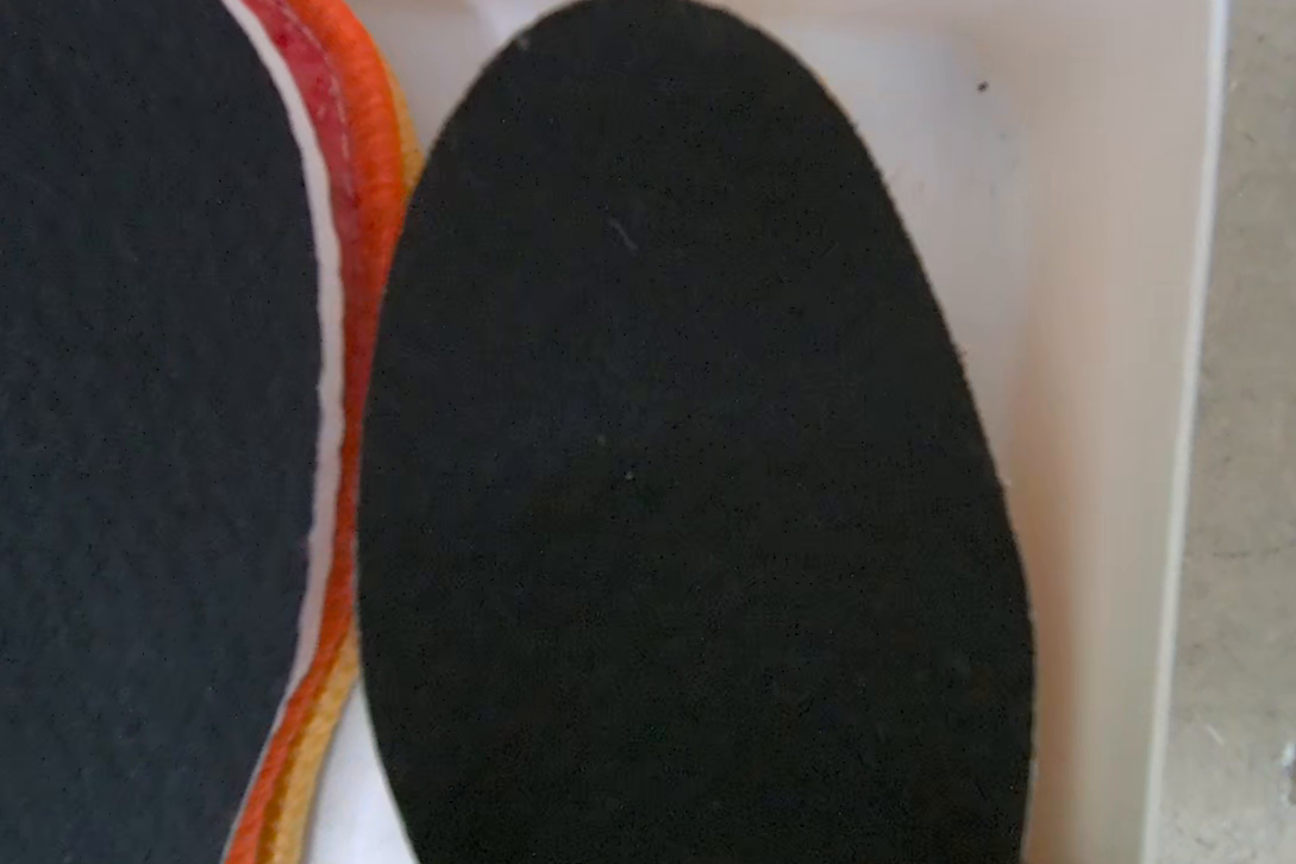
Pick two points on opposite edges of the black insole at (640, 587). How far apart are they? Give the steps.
Real size ≈ 7.6 cm
Endpoints: (361, 587), (1024, 587)
Size in the image = 1024 - 361 = 663 px
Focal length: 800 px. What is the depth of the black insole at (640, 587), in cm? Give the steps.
Distance = focal length · real size / size in the image = 800 · 7.6 / 663 = 9.2 cm
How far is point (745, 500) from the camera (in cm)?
9.2
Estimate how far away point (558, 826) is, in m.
0.091
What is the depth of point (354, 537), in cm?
9.2
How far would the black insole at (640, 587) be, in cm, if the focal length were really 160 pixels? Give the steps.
Distance = focal length · real size / size in the image = 160 · 7.6 / 663 = 1.8 cm
